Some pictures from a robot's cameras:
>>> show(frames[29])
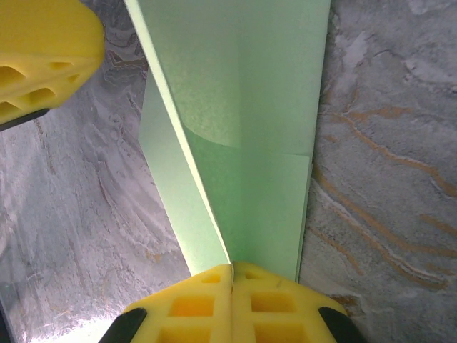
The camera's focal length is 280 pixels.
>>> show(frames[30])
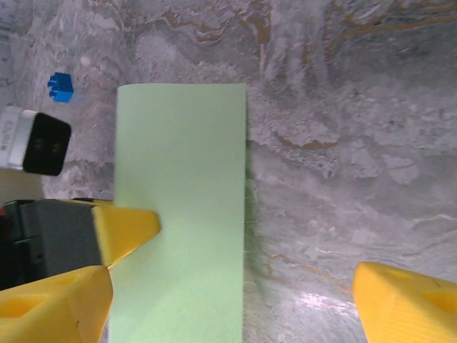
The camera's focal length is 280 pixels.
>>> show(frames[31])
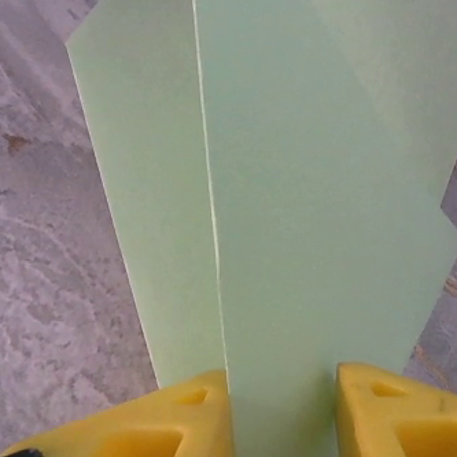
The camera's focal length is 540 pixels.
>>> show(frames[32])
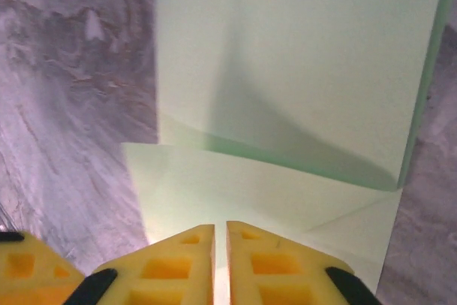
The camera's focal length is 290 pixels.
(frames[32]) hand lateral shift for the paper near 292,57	2.2 cm to the right
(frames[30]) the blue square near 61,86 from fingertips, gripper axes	24.4 cm to the left, 1.4 cm up, 34.6 cm forward
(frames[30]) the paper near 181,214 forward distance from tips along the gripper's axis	7.9 cm
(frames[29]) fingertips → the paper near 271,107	5.7 cm
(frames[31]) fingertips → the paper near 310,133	4.7 cm
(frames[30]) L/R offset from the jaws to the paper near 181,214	3.1 cm to the left
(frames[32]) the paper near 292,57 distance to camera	9.0 cm
